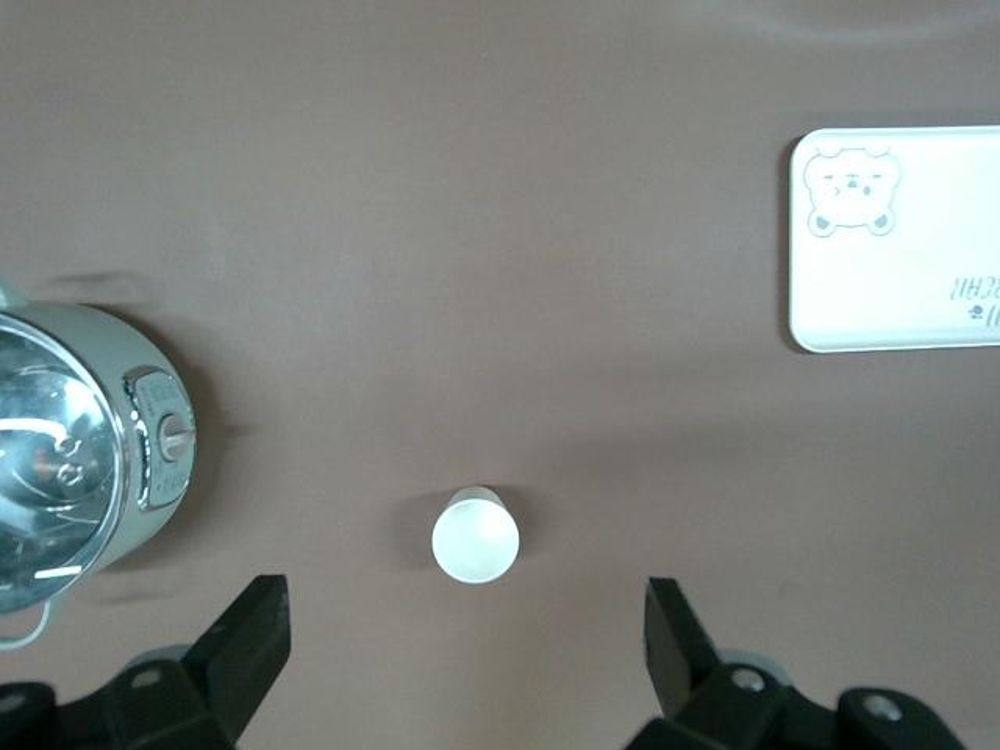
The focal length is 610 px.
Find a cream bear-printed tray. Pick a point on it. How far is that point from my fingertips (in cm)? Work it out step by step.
Where the fingertips would meet: at (466, 610), depth ≈ 16.4 cm
Cream bear-printed tray: at (894, 211), depth ≈ 61.5 cm
Forward = object depth - fingertip depth = 61.5 - 16.4 = 45.1 cm
Right of the fingertips ≈ 41.0 cm
Down from the fingertips ≈ -23.7 cm
Distance = sqrt(forward^2 + right^2 + down^2) = sqrt(45.1^2 + 41.0^2 + (-23.7)^2) = 65.4 cm
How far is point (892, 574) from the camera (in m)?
0.65
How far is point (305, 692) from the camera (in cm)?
62.6
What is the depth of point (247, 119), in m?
0.57
